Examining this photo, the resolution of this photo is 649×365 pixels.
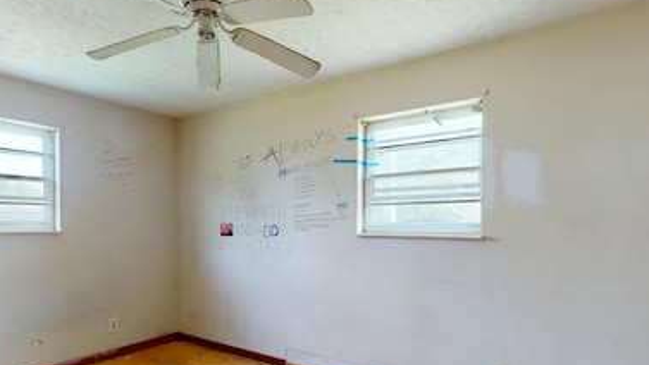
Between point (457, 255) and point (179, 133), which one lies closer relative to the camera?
point (457, 255)

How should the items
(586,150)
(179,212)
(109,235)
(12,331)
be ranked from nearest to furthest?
(586,150) < (12,331) < (109,235) < (179,212)

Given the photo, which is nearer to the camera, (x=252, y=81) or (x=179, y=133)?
(x=252, y=81)

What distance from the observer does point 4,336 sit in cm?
284

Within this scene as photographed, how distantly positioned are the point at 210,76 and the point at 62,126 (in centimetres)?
203

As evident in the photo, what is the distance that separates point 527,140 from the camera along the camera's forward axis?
2.58 meters

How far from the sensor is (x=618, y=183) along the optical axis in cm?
233

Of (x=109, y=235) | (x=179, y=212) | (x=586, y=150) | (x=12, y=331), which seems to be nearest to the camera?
(x=586, y=150)

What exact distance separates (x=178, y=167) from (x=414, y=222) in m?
2.57

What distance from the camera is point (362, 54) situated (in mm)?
2897

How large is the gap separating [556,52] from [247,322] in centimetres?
302

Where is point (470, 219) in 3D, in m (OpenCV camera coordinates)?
(0.91, 0.25, 2.77)

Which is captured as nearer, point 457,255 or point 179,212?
point 457,255

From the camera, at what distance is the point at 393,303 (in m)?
2.92

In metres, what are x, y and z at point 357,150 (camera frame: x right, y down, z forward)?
(0.22, -0.21, 3.20)

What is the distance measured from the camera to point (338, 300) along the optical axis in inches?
125

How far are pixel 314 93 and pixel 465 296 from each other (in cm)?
188

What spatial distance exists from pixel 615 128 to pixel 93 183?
3717 mm

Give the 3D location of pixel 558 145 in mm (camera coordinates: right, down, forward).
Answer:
(1273, -183, 2495)

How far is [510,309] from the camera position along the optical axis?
8.30 feet

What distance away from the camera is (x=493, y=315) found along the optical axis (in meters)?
2.58

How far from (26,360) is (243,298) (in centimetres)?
177

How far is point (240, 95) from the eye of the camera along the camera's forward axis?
3699mm
